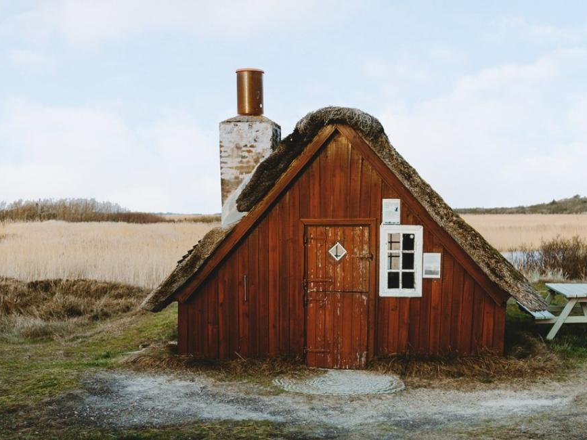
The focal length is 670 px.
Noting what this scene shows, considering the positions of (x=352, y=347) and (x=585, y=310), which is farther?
(x=585, y=310)

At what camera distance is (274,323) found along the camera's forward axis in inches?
365

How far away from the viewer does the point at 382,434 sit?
648 centimetres

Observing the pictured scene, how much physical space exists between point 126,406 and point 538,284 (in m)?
13.4

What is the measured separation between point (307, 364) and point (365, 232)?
1.99 m

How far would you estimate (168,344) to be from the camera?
33.6ft

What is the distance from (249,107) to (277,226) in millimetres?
2077

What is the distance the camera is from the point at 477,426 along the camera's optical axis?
6.68 meters

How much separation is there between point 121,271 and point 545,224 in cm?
3257

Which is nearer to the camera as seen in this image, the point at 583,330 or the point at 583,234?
the point at 583,330

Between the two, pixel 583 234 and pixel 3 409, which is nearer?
pixel 3 409

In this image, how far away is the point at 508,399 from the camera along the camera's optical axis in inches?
304

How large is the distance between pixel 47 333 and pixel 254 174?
6.78 m

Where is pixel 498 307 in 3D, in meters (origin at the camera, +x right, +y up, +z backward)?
(2.79, -1.19, -8.94)

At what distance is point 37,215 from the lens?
40.4 metres

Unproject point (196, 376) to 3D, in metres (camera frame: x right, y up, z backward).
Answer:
(-1.29, -2.07, -8.99)

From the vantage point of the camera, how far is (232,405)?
7616 millimetres

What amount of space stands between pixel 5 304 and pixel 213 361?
8.36 meters

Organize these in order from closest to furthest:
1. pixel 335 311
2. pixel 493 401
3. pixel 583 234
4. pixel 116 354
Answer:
pixel 493 401 → pixel 335 311 → pixel 116 354 → pixel 583 234

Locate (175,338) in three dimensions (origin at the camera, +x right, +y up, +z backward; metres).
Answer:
(-2.01, -2.03, -11.63)

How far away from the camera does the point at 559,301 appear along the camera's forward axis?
51.8 feet

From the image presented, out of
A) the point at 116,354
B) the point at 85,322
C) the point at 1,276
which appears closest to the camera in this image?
the point at 116,354

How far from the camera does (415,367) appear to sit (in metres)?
8.79
